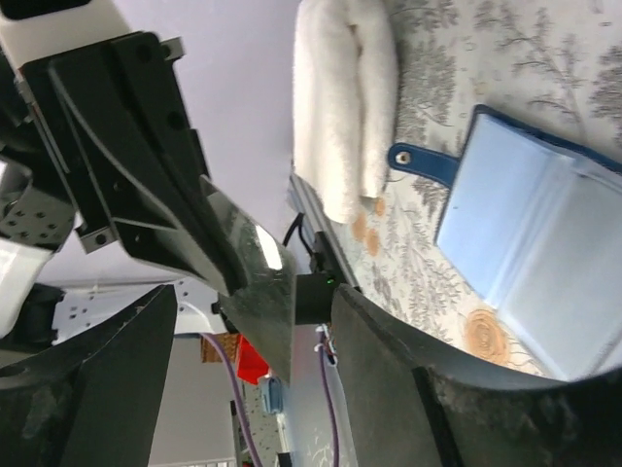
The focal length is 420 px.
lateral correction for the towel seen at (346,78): Right
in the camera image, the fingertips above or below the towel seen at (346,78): Below
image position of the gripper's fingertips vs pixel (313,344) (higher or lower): Higher
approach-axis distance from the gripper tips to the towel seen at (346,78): 25.9 centimetres
